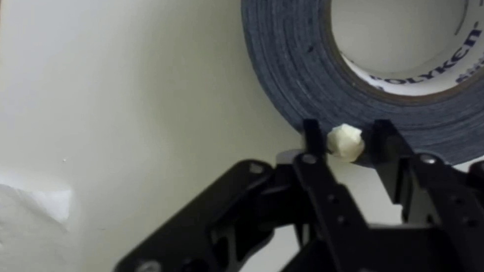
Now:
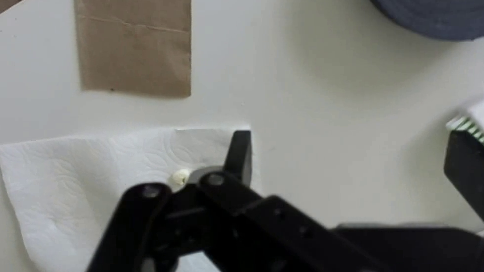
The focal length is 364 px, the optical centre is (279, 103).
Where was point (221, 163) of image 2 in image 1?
[24, 231]
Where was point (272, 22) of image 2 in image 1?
[123, 57]
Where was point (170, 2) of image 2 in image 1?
out of view
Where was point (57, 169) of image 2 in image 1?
out of view
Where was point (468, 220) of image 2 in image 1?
out of view
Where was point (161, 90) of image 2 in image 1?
out of view
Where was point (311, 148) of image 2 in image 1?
hidden
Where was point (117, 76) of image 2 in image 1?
out of view
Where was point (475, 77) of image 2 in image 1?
hidden
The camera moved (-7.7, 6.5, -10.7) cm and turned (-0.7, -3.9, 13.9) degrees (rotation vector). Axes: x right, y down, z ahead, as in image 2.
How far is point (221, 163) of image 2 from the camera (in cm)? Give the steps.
Match in image 1: (24, 231)
Lens distortion: small
Corrected for the turn = (24, 231) rotated by (0.7, 3.9, -13.9) degrees = (95, 273)
Parallax in x = 95 - 221 = -126 px
Pixels from centre = 95 - 279 = -184 px
Depth = (focal length · move right - pixels from centre · move ahead) / parallax = (364 · (-7.7) - (-184) · (-10.7)) / (-126) = (-2802.8 - 1968.8) / (-126) = -4771.6 / (-126) = 37.9 cm
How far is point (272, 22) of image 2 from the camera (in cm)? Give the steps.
Match in image 1: (123, 57)
Lens distortion: small
Corrected for the turn = (123, 57) rotated by (0.7, 3.9, -13.9) degrees = (144, 89)
Parallax in x = 144 - 272 = -128 px
Pixels from centre = 144 - 279 = -135 px
Depth = (focal length · move right - pixels from centre · move ahead) / parallax = (364 · (-7.7) - (-135) · (-10.7)) / (-128) = (-2802.8 - 1444.5) / (-128) = -4247.3 / (-128) = 33.2 cm
